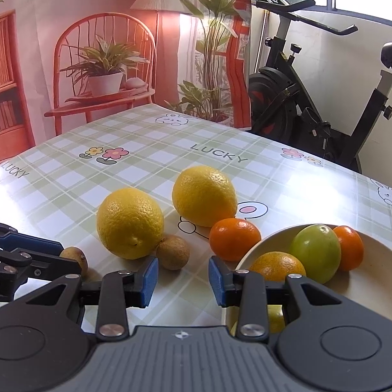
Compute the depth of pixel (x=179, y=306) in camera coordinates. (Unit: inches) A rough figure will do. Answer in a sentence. Looking through the camera, pixel (x=179, y=306) is about 6 in away.
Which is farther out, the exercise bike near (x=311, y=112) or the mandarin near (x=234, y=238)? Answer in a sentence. Comparing the exercise bike near (x=311, y=112) with the mandarin near (x=234, y=238), the object at greater depth is the exercise bike.
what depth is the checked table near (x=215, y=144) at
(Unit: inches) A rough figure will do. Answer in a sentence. The checked table near (x=215, y=144) is at a depth of 16 in.
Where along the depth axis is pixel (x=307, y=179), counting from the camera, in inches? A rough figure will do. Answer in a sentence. Relative to the camera, pixel (x=307, y=179) sits at a depth of 13 in.
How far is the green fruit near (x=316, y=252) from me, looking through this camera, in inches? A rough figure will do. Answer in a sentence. The image puts the green fruit near (x=316, y=252) at a depth of 6 in.
